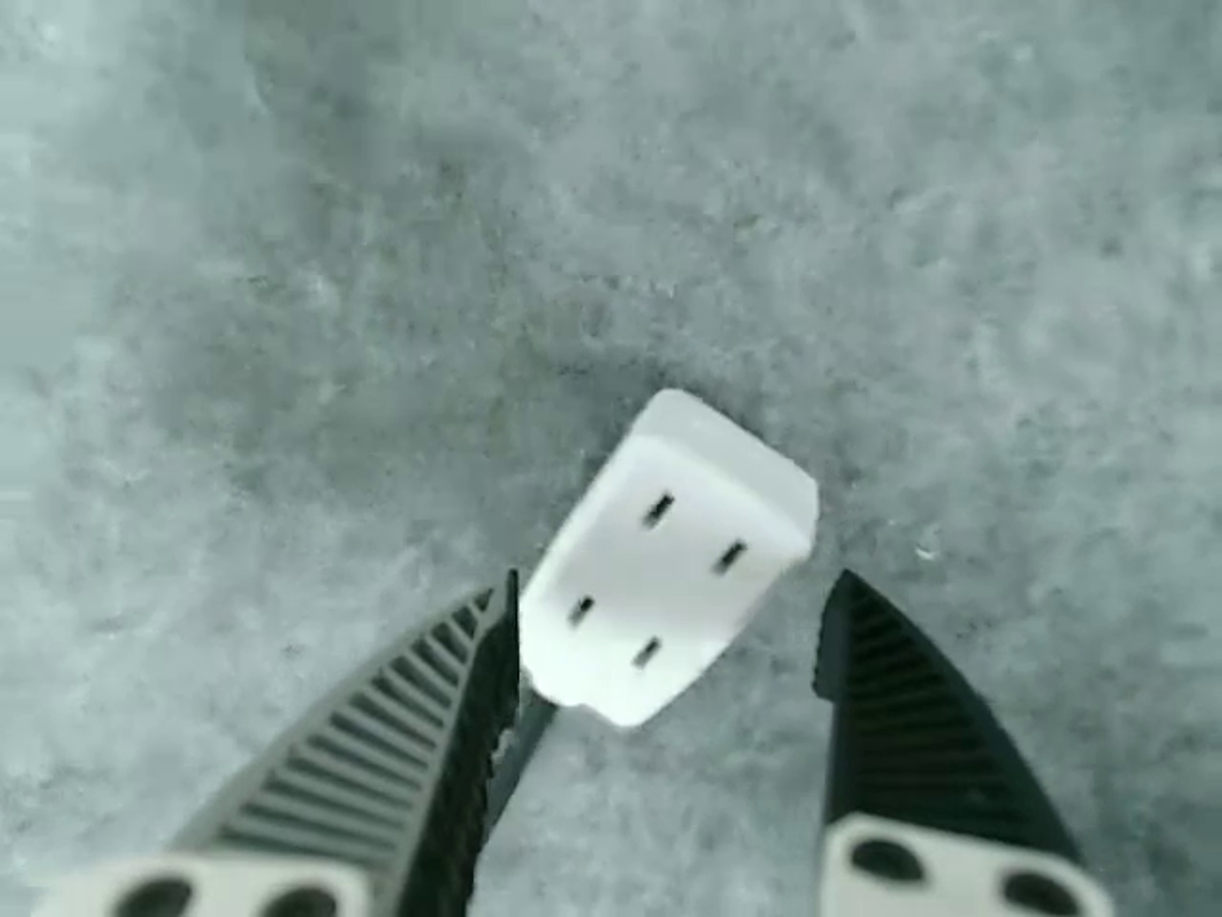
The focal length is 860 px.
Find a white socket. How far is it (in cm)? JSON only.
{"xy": [669, 554], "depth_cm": 12.4}
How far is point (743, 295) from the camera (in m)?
0.123
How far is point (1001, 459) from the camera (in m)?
0.133
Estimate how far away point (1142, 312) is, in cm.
12.3
